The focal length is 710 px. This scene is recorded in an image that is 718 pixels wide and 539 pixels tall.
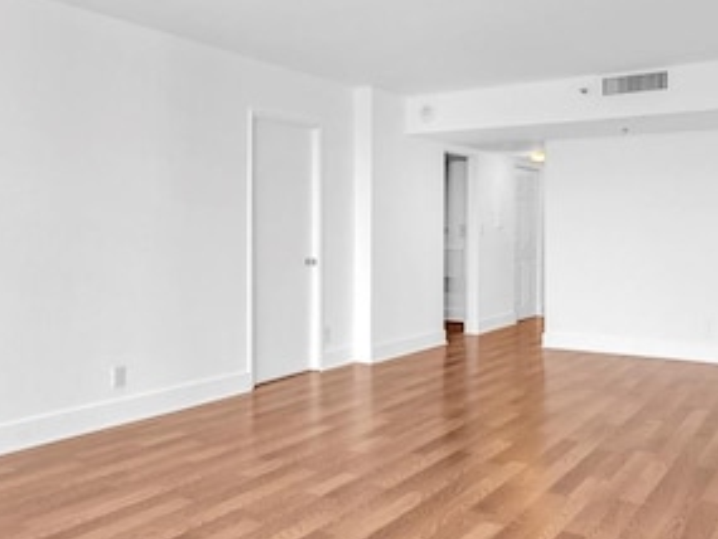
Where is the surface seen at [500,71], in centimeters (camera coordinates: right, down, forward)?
(122, -171, 595)

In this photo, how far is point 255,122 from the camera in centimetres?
576

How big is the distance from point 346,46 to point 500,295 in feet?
16.1

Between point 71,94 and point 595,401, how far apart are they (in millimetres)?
4144

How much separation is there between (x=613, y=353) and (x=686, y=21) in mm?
3721

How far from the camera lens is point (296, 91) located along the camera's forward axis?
6.05 m

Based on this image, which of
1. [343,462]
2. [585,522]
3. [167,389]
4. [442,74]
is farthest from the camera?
[442,74]

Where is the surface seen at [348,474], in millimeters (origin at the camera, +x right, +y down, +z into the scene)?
(-44, 1045, 3716)

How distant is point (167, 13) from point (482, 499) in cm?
341

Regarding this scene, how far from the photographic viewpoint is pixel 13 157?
4097 mm

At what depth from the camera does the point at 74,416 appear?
445 cm

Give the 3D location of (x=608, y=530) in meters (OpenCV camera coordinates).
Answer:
(1.04, 1.08, 2.99)

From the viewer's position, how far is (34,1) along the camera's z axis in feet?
13.5

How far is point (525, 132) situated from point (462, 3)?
272 cm

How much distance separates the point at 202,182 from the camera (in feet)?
17.2

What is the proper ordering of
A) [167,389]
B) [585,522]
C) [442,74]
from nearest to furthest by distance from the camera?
[585,522] < [167,389] < [442,74]

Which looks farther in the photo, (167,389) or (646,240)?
(646,240)

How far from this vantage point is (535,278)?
1016cm

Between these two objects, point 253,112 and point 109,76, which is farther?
point 253,112

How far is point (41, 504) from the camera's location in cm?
338

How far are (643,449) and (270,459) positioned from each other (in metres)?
2.12

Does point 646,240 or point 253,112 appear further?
point 646,240

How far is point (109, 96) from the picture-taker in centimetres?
457
